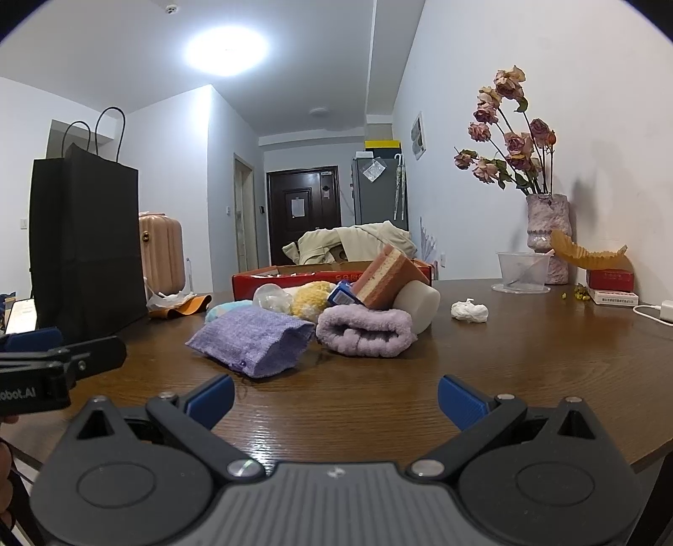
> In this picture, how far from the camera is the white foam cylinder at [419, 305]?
343 millimeters
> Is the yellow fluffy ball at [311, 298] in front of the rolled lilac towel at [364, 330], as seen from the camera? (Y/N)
N
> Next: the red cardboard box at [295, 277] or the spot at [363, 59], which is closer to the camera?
the red cardboard box at [295, 277]
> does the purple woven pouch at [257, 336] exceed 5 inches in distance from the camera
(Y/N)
Y
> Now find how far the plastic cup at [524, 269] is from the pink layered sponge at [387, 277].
428 millimeters
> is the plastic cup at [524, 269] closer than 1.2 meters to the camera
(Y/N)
Y
